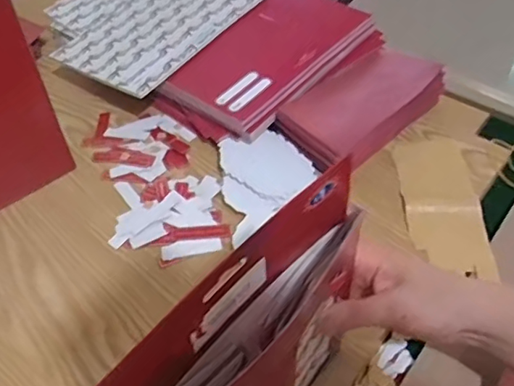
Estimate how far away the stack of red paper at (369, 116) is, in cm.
60.2
